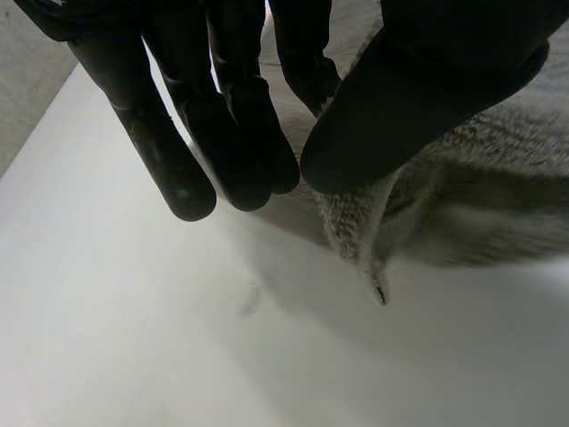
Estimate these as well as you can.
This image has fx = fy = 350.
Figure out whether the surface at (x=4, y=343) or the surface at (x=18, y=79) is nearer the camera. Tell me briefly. the surface at (x=4, y=343)
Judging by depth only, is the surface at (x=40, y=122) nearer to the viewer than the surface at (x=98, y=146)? no
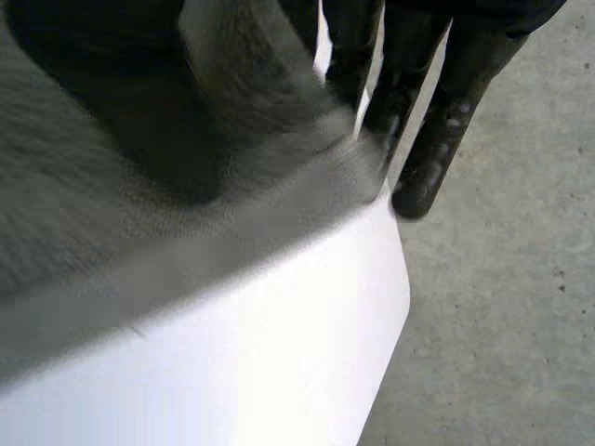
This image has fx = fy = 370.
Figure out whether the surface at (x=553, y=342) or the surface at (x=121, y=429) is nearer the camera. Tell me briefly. the surface at (x=121, y=429)
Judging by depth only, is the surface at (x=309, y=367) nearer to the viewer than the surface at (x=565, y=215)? yes
